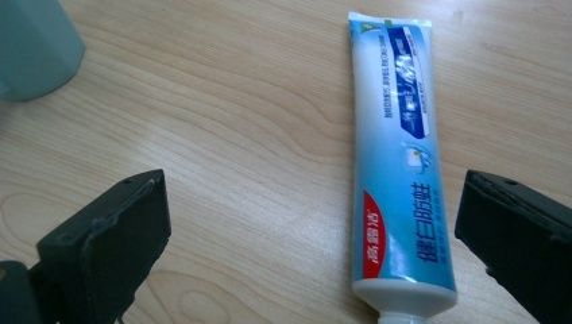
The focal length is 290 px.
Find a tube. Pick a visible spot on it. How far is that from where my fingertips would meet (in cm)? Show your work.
Where the fingertips would meet: at (308, 178), depth ~ 11.2 cm
Tube: at (397, 162), depth ~ 12.9 cm
Forward = object depth - fingertip depth = 12.9 - 11.2 = 1.7 cm
Right of the fingertips ~ 4.0 cm
Down from the fingertips ~ -0.6 cm
Distance = sqrt(forward**2 + right**2 + down**2) = sqrt(1.7**2 + 4.0**2 + (-0.6)**2) = 4.4 cm
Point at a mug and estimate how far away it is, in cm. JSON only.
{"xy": [34, 46], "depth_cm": 17.5}
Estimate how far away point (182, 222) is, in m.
0.15
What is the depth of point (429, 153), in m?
0.13
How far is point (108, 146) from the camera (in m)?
0.18
